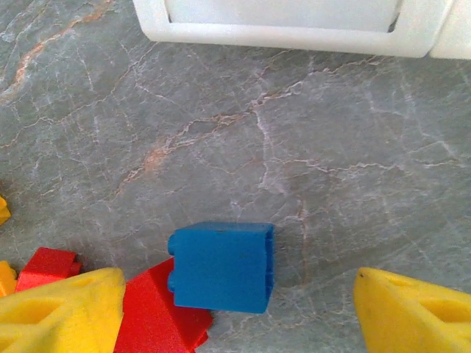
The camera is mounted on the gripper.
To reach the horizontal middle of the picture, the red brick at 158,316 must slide right.
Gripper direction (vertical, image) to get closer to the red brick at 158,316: down.
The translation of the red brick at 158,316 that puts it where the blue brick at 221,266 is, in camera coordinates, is 1.0 inches to the right, 0.9 inches up and 0.2 inches back.
